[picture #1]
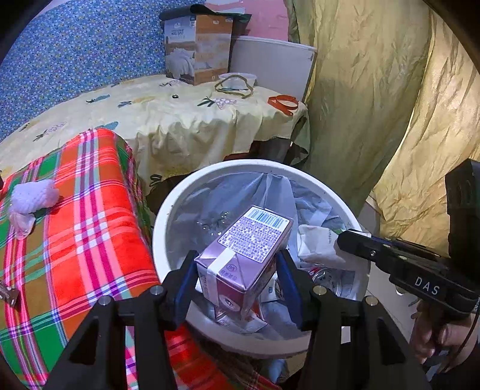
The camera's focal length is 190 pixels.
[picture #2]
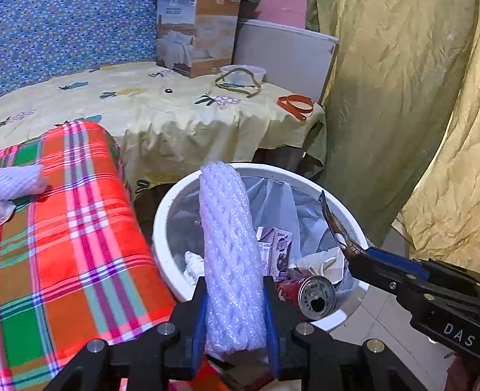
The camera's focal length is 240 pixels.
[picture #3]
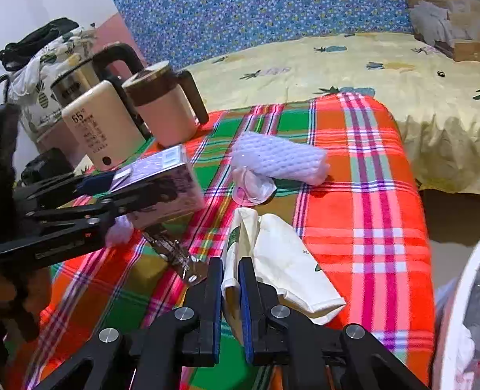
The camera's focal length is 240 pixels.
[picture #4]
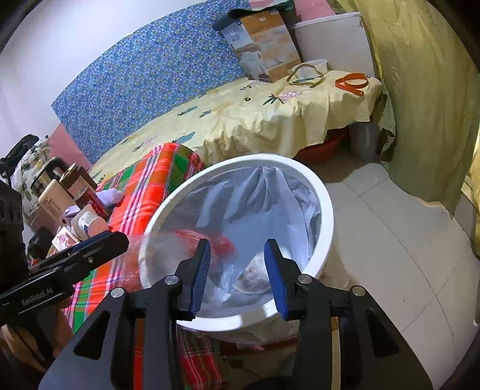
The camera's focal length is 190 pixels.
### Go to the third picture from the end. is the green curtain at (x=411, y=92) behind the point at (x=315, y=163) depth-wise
nope

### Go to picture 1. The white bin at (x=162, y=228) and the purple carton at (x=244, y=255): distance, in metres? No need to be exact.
I'd say 0.09 metres.

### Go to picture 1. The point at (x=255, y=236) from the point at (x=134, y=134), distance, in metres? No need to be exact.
It comes to 0.47 metres.

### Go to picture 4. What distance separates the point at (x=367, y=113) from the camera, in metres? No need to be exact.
The point at (x=367, y=113) sits about 0.54 metres away.

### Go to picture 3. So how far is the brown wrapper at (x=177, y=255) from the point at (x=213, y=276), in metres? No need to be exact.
They're about 0.11 metres apart.

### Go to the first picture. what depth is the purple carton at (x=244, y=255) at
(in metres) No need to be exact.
Depth: 0.10 metres.

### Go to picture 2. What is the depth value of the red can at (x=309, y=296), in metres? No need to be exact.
I'd say 0.22 metres.

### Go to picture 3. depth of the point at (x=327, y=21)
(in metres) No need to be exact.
Estimated at 0.98 metres.

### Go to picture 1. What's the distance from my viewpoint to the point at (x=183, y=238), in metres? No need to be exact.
I'd say 0.20 metres.

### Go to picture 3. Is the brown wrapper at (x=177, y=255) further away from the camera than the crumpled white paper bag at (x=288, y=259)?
yep

